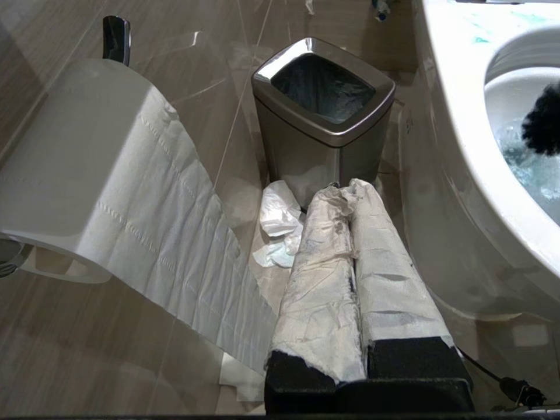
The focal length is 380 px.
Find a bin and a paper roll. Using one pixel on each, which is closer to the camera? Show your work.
Bin: pixel (322, 125), depth: about 60.3 cm
Paper roll: pixel (67, 168), depth: about 16.4 cm
Comparison: 16.4 < 60.3
Answer: paper roll
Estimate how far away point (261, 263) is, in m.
0.79
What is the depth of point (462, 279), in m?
0.62
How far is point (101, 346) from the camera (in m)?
0.32
